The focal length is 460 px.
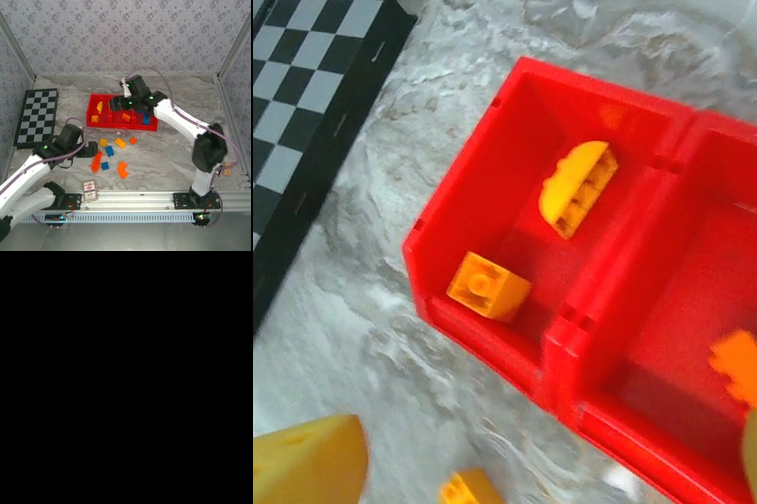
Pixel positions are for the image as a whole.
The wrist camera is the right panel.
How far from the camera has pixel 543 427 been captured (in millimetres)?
293

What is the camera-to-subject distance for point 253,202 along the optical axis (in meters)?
0.430

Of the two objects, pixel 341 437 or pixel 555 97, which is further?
pixel 555 97

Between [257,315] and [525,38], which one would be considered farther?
[257,315]

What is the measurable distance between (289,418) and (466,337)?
0.197 meters

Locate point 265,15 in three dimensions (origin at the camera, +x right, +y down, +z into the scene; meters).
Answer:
(-0.255, -0.253, 0.522)

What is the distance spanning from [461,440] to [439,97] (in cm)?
29.2

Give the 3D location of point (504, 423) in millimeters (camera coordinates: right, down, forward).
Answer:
(0, 114, 306)

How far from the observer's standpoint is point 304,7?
0.493m

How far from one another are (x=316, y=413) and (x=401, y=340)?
0.309 ft

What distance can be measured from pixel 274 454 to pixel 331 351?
337 mm

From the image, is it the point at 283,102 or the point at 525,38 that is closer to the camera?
the point at 525,38

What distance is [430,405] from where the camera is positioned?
335 mm

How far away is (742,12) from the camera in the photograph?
31.7 centimetres

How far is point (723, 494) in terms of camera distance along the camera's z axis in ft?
0.654

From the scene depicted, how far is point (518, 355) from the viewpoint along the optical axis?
0.877ft

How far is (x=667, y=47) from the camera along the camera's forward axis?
0.336 metres
